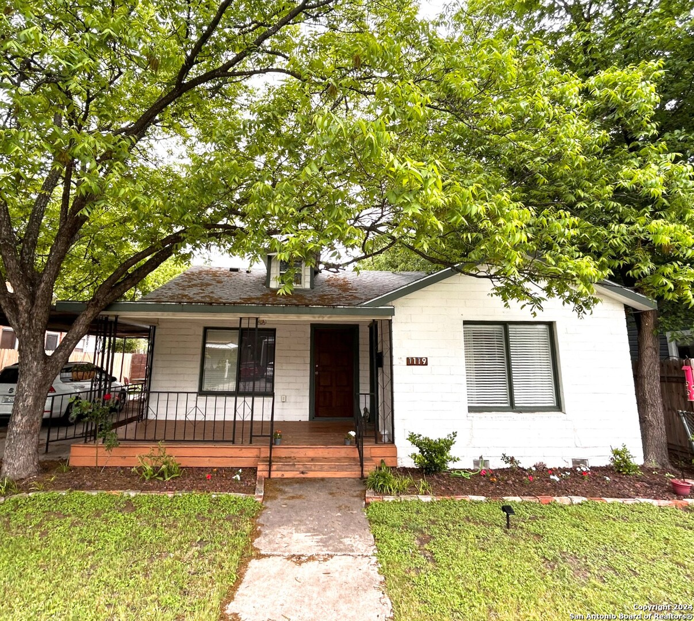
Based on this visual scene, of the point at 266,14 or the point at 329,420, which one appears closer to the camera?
the point at 266,14

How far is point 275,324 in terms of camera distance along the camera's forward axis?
8320mm

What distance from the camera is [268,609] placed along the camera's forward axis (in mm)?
2758

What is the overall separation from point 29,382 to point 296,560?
4776 mm

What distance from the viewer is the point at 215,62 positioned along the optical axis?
19.3 ft

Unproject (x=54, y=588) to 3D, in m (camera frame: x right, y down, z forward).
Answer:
(-2.44, 2.33, 2.88)

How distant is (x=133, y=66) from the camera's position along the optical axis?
5590mm

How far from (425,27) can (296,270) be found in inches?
157

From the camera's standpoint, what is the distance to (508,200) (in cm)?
423

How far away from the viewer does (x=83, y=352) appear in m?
17.2

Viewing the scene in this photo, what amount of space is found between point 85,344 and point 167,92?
1966 centimetres

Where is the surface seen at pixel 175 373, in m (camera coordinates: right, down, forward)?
(-4.00, 1.47, 8.02)

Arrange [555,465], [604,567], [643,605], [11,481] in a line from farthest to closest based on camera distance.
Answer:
[555,465]
[11,481]
[604,567]
[643,605]

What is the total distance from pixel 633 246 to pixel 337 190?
4.79 m

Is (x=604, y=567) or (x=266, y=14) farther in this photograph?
(x=266, y=14)

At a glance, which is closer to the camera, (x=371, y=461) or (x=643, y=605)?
(x=643, y=605)

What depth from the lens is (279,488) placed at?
5121mm

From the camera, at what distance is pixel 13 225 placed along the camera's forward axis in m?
6.93

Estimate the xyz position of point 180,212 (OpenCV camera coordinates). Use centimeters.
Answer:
(-231, -136, 479)

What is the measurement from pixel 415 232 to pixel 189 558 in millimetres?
4992

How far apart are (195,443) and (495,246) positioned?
5.69 m

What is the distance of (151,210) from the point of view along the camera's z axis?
475 centimetres

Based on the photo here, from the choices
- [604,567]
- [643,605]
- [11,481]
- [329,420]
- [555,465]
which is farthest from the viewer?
[329,420]
